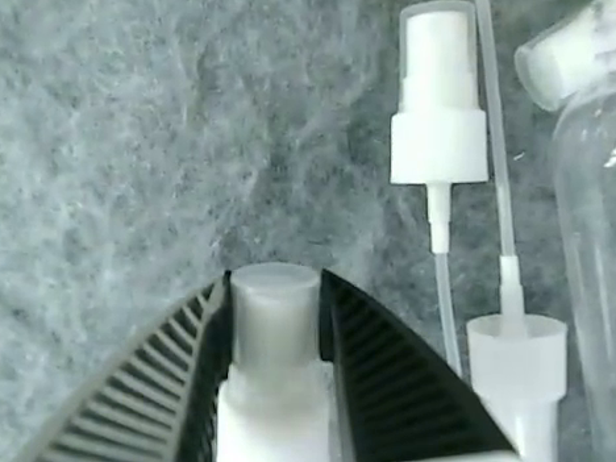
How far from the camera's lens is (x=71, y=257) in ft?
0.515

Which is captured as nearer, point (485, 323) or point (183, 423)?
point (183, 423)

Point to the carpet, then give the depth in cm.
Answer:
(63, 104), 15.3 cm

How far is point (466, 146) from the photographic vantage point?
0.445 feet

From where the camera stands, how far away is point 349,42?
14.6 centimetres

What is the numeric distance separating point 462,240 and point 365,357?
5.4cm

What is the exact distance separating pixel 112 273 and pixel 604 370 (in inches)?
5.04

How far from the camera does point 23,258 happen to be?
0.158 m

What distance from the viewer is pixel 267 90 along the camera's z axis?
14.9 centimetres

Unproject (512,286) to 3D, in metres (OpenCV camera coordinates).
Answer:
(0.050, 0.014, 0.146)

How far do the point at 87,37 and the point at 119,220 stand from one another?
0.047m

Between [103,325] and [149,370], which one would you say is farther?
[103,325]

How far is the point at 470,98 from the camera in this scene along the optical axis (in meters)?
0.137

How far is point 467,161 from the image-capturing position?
0.446ft

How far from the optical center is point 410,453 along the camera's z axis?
0.085 m

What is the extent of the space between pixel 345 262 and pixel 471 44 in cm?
6.0

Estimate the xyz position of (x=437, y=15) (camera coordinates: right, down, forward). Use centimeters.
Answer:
(2.9, -4.9, 13.5)

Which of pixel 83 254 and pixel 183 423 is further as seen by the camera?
pixel 83 254
